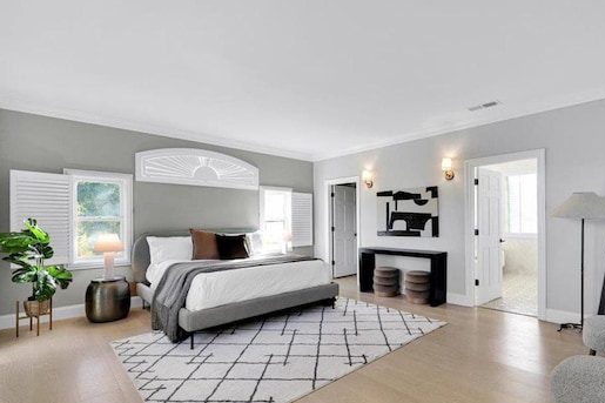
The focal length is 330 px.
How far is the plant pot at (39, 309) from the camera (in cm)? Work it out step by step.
Edges: (23, 308), (51, 308)
Real size ≈ 30.2 cm
Size in the image = 51 - 23 = 28 px
Depth = focal length · real size / size in the image = 330 · 30.2 / 28 = 355.9 cm
